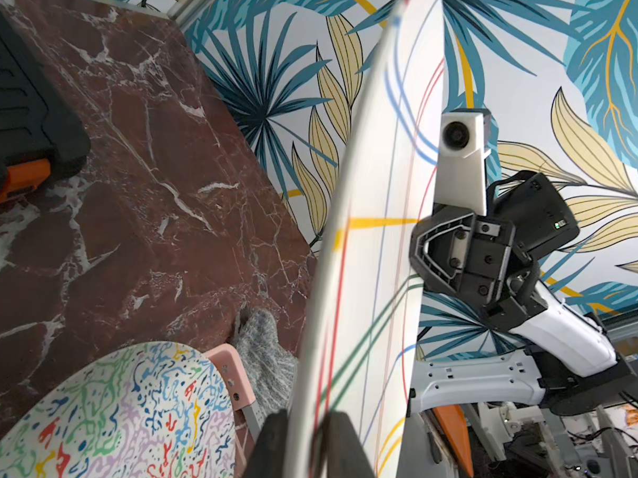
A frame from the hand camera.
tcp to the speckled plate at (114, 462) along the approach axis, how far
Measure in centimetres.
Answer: 9.5
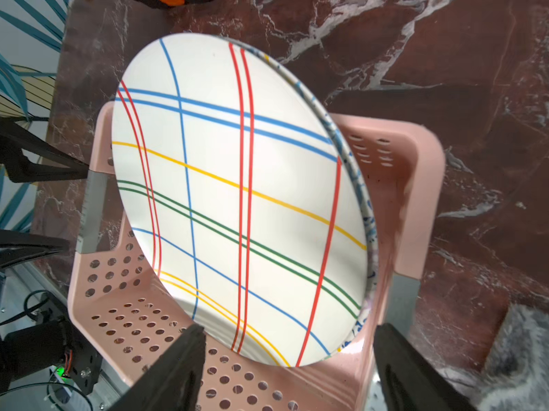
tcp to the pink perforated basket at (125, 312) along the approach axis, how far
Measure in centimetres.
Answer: 11.7
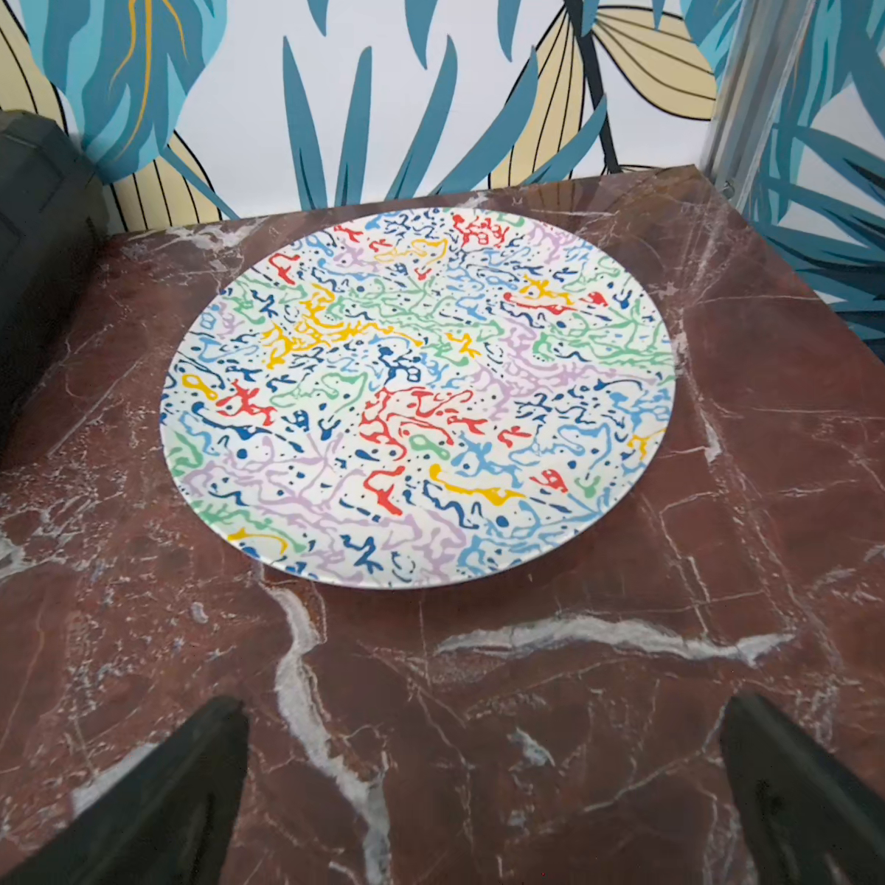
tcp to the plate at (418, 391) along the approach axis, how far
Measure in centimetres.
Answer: 17.7
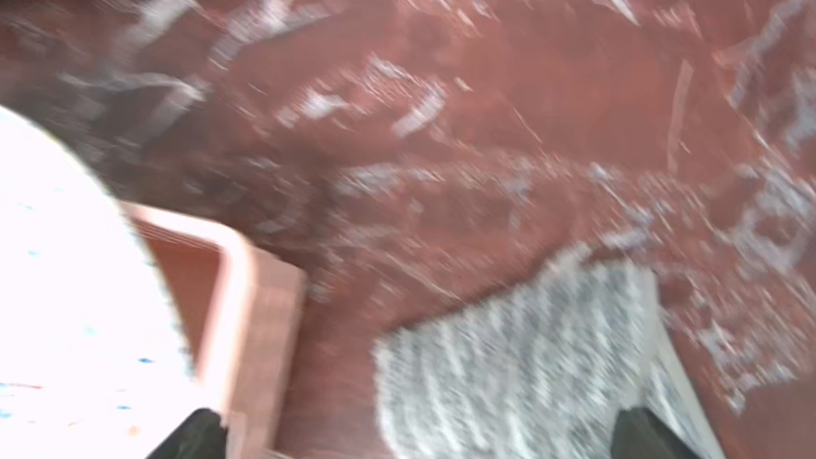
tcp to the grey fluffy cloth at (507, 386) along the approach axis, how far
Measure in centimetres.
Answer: 7.5
